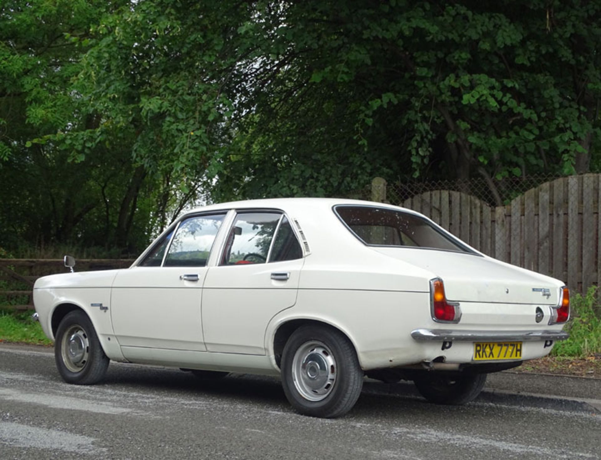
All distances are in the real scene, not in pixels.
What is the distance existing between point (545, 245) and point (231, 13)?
6.17m

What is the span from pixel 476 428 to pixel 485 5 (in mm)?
8592

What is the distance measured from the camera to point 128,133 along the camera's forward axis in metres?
15.0

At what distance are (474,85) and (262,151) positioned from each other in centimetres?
349

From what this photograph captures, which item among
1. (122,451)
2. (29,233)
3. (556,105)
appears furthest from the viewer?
(29,233)

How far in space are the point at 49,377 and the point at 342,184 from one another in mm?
5728

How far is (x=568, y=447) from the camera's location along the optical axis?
216 inches

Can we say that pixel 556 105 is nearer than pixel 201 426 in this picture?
No

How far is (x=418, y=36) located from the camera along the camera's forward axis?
12.8 meters

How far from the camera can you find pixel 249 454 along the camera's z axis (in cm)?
513

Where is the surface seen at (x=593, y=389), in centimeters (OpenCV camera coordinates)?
(257, 140, 768)

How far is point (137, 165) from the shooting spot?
1389cm

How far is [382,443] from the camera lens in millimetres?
5461

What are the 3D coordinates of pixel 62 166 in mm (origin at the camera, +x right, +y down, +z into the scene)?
(-7162, -1902, 26391)

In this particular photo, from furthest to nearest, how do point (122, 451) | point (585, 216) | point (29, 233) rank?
1. point (29, 233)
2. point (585, 216)
3. point (122, 451)

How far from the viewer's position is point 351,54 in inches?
490

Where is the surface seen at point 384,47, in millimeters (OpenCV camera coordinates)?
(1242, -2708, 13016)

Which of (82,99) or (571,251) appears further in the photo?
(82,99)

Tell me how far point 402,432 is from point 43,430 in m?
2.40

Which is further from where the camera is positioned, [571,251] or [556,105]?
[556,105]

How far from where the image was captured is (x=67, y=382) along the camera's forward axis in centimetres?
835

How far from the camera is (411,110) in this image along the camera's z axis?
13016 mm

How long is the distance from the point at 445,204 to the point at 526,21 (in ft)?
10.9
